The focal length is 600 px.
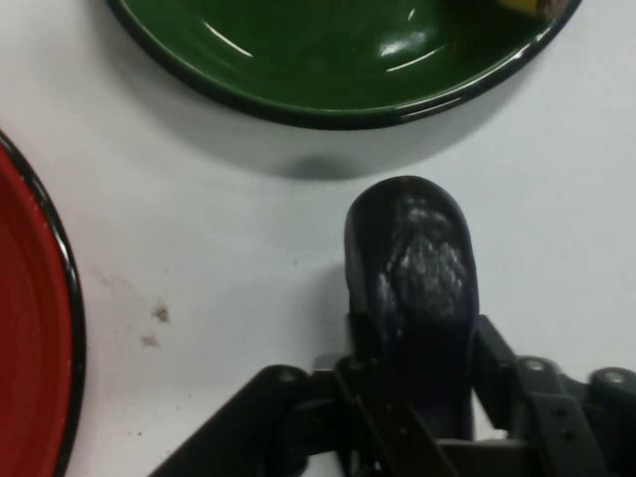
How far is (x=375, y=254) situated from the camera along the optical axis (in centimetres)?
16.0

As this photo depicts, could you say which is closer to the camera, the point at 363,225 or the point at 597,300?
the point at 363,225

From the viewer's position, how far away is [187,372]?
0.250m

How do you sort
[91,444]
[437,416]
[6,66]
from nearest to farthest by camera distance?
[437,416]
[91,444]
[6,66]

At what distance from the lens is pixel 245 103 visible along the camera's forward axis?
0.234m

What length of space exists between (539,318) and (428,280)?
0.120 meters

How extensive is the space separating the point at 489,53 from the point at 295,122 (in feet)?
0.282

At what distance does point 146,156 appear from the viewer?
0.872 ft

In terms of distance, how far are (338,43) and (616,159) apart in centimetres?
13.3

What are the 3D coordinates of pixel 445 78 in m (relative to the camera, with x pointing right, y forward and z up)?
(0.053, 0.251, 0.067)

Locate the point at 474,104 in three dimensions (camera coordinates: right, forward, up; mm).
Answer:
(70, 272, 60)

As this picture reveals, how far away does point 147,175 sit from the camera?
0.264 metres

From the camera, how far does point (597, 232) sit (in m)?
0.262

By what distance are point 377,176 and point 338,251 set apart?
0.038 m

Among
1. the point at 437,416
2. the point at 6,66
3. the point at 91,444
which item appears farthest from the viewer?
the point at 6,66

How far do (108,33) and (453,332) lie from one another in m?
0.213

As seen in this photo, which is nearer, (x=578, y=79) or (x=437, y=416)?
(x=437, y=416)

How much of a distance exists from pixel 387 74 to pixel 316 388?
168 millimetres

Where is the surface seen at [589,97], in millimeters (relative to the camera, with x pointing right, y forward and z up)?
(122, 273, 63)

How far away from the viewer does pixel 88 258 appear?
0.845ft

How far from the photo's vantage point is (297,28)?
0.885ft

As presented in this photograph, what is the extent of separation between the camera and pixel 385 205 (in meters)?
0.165
